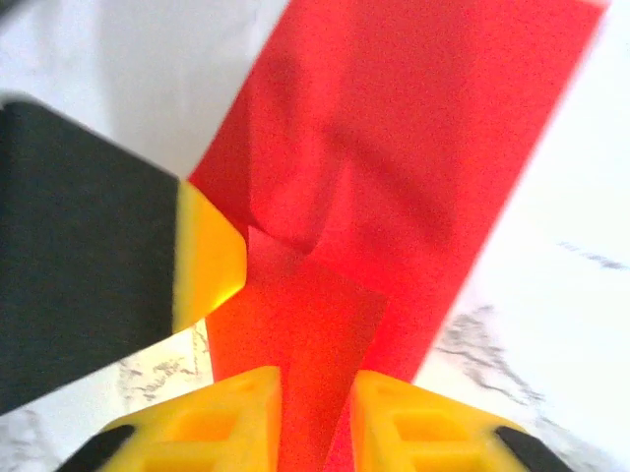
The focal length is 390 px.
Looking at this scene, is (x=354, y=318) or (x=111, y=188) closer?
(x=111, y=188)

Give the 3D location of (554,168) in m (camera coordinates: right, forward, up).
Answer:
(0.065, 0.105, 0.019)

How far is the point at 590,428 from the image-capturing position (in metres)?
0.091

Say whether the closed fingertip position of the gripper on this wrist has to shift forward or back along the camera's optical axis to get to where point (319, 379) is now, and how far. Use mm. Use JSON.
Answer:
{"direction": "forward", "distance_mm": 18}

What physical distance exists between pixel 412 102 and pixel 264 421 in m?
0.099

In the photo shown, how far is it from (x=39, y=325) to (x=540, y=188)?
121 millimetres

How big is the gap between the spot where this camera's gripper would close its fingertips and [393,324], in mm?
29

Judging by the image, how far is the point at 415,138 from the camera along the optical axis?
118mm

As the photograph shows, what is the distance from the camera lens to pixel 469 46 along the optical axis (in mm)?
119

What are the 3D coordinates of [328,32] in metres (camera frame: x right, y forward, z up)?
(0.005, 0.134, 0.072)

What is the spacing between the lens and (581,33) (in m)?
0.110

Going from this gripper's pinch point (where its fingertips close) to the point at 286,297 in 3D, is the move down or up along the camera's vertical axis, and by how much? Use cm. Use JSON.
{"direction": "up", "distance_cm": 1.8}

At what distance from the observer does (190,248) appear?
3.52 inches

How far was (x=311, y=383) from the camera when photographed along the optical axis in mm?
111

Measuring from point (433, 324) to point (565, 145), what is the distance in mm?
61

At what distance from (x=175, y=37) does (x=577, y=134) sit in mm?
147

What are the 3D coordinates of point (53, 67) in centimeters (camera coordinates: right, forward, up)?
(-11.8, 17.3, 7.8)

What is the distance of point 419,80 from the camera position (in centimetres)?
12.1

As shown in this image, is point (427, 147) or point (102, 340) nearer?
point (102, 340)

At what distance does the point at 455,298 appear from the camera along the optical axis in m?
0.105

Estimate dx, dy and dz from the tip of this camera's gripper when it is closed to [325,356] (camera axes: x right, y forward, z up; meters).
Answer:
(0.002, 0.019, 0.002)

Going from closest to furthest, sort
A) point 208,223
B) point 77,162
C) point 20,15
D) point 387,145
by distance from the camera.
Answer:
point 77,162 < point 208,223 < point 387,145 < point 20,15

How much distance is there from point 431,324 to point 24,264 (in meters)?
0.094

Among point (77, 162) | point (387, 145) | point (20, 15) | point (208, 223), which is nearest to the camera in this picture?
point (77, 162)

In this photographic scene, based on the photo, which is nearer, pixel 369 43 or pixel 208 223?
pixel 208 223

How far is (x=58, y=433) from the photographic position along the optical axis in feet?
0.436
